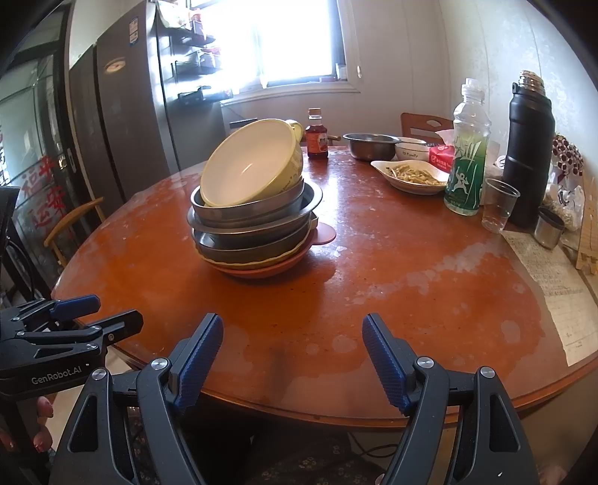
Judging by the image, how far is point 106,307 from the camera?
0.219 meters

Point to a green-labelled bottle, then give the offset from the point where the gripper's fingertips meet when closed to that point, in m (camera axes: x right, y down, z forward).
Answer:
(467,157), offset (0.267, -0.189, 0.132)

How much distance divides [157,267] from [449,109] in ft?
5.634

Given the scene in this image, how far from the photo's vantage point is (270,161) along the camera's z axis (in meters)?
0.207

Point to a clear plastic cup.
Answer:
[499, 205]

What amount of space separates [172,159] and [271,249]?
1074 mm

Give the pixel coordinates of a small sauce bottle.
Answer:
(317, 135)

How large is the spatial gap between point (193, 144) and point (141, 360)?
4.129 feet

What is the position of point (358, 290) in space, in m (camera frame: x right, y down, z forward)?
(0.062, 0.034, 0.217)

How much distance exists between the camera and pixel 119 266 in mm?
289

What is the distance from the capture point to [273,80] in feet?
4.059

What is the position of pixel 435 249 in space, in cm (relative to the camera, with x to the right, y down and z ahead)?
(17.7, -0.7, 25.2)

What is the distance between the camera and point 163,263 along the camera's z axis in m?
0.283

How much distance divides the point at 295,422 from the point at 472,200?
392mm

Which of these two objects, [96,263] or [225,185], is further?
[96,263]

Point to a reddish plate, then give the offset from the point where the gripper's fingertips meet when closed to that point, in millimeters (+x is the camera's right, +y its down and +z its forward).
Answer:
[261,270], offset (-32, -23, 81)

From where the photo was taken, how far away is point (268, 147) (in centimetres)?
21.3

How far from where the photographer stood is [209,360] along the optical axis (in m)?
0.091

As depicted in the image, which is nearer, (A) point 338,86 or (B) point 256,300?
(B) point 256,300

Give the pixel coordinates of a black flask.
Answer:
[528,149]

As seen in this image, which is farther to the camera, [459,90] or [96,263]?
[459,90]

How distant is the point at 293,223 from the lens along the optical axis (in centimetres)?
20.4

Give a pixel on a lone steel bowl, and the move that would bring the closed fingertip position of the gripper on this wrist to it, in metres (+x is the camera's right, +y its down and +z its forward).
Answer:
[369, 146], offset (0.194, -0.322, 0.404)
